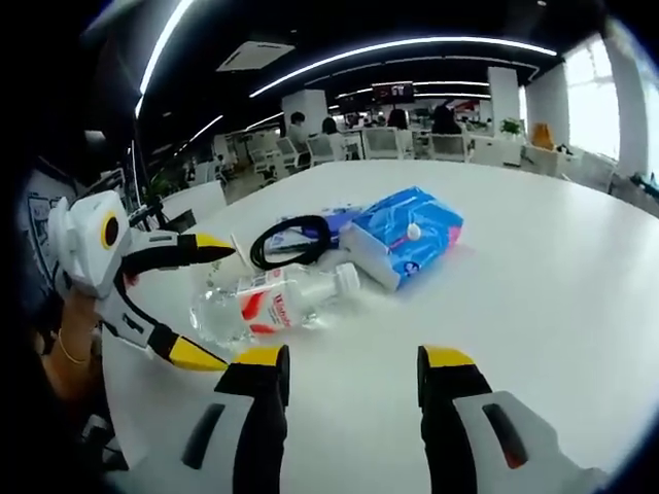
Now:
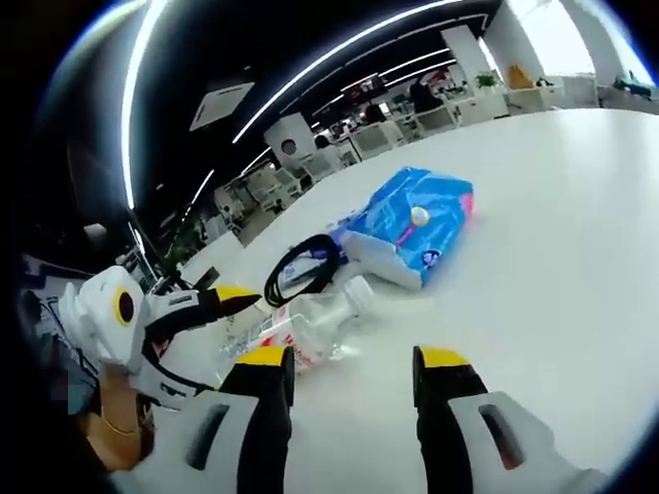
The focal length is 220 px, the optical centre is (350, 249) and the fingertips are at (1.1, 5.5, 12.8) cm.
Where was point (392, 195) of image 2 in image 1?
[397, 206]
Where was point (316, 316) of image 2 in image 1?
[305, 287]
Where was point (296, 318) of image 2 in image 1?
[290, 283]
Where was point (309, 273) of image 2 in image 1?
[297, 247]
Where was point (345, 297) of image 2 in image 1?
[333, 278]
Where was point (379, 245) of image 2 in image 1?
[375, 244]
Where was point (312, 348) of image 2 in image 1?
[296, 313]
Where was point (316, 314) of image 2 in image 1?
[306, 285]
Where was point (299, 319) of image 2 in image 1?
[293, 284]
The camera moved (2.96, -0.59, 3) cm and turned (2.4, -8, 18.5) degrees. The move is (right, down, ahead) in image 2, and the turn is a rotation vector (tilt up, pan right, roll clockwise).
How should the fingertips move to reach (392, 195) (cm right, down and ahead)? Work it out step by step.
Same point in image 1: (397, 206)
Lens distortion: small
Corrected for the turn = (397, 206) rotated by (-2.4, 8, -18.5) degrees = (414, 196)
Disparity in x = 414 - 392 = 22 px
Pixels from centre = 414 - 350 = 64 px
Depth = (focal length * move right - pixels from centre * move ahead) / disparity = (220 * 2.96 - 64 * 3) / 22 = (651.2 - 192) / 22 = 459.2 / 22 = 20.9 cm
Right of the camera ~ 4.2 cm
Down from the camera ~ -5.4 cm
From the fingertips = (right, down, depth) - fingertips = (4.2, -5.4, 20.9) - (1.1, 5.5, 12.8) = (3.1, -10.9, 8.1) cm
Would closing now pinch that exact spot? no
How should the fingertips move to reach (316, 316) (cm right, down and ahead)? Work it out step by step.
Same point in image 1: (305, 287)
Lens distortion: small
Corrected for the turn = (305, 287) rotated by (-2.4, 8, -18.5) degrees = (351, 303)
Disparity in x = 351 - 316 = 35 px
Pixels from centre = 351 - 350 = 1 px
Depth = (focal length * move right - pixels from centre * move ahead) / disparity = (220 * 2.96 - 1 * 3) / 35 = (651.2 - 3) / 35 = 648.2 / 35 = 18.5 cm
Right of the camera ~ -3.0 cm
Down from the camera ~ 5.9 cm
From the fingertips = (right, down, depth) - fingertips = (-3.0, 5.9, 18.5) - (1.1, 5.5, 12.8) = (-4.1, 0.4, 5.7) cm
Would closing now pinch that exact spot? no
